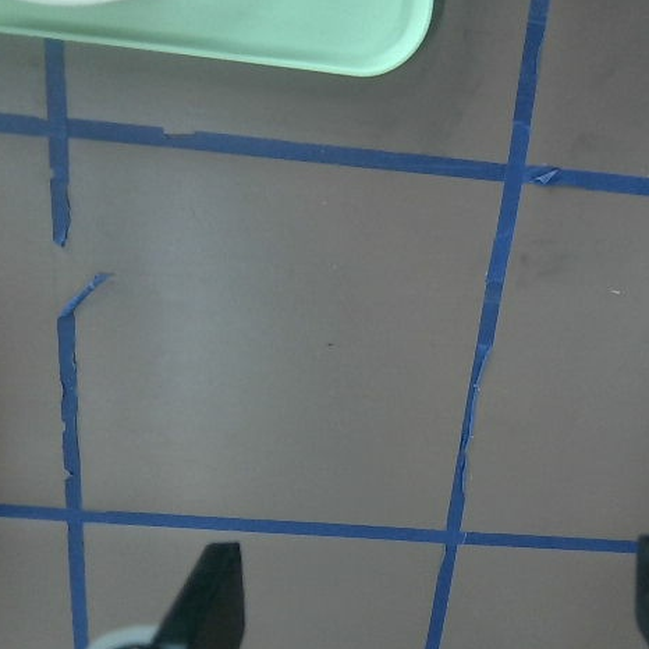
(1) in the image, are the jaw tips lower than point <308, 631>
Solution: nope
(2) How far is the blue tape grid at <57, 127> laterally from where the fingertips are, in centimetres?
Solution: 18.5 centimetres left
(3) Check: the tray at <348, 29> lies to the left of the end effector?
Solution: yep
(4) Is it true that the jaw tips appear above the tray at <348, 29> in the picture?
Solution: nope
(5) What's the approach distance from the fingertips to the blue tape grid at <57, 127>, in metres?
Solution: roughly 0.189 metres
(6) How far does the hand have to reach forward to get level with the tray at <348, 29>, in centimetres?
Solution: roughly 18.7 centimetres
